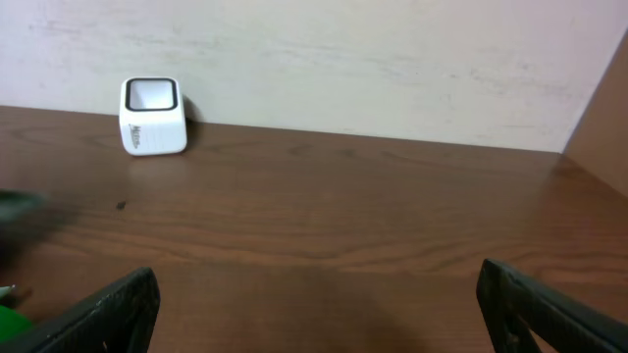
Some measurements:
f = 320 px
distance camera the spot at pixel column 189, row 221
Options: 110.3 centimeters | 35.8 centimeters | 62.8 centimeters | 20.4 centimeters
35.8 centimeters
How far off is the spot at pixel column 277, row 274 from whoever took this picture?
Options: 54.4 centimeters | 97.2 centimeters | 30.5 centimeters | 173.6 centimeters
30.5 centimeters
Is the spot at pixel column 228, row 124 farther from the camera than the spot at pixel column 164, row 222, or is it the other way around?
Options: the spot at pixel column 228, row 124 | the spot at pixel column 164, row 222
the spot at pixel column 228, row 124
does the spot at pixel column 49, row 291 sit further than 60 centimeters away from the lens
Options: Yes | No
No
Depth reading at the spot at pixel column 573, row 149?
Options: 27.6 centimeters | 288.9 centimeters | 60.4 centimeters | 132.1 centimeters
60.4 centimeters
Say whether the spot at pixel column 224, row 112 is located less than 110 centimeters from the camera that shot this.
Options: Yes | No
Yes
